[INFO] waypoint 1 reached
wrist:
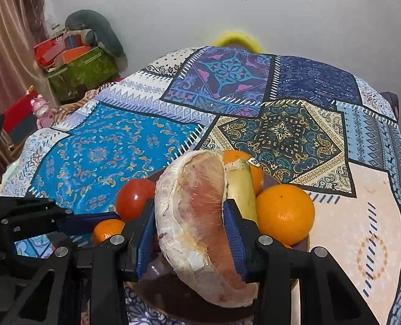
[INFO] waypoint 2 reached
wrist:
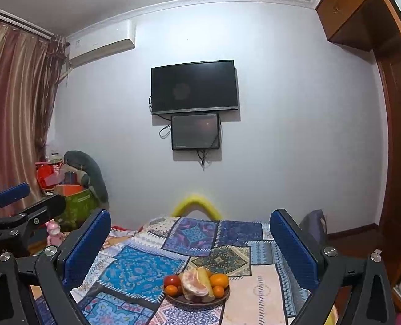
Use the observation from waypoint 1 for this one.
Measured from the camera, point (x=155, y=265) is 15.2 cm away.
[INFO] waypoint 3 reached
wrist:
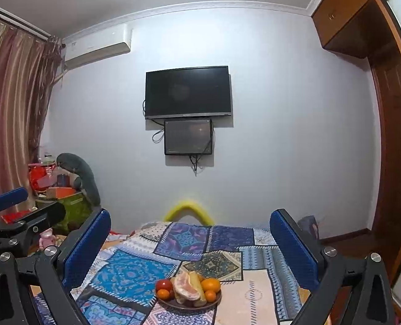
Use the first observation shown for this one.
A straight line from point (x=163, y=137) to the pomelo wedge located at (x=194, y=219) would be 22.1 cm long.
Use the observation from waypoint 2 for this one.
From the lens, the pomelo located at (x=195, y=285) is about 43.3 cm away.
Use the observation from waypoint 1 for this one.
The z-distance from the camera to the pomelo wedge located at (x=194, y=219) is 10.5 cm.
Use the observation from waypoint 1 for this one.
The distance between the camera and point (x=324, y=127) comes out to 27.0 cm.
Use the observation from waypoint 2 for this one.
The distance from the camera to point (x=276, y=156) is 152.4 cm.
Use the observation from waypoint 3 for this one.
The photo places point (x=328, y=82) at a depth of 144.5 cm.
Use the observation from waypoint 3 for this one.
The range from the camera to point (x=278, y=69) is 148.8 cm.
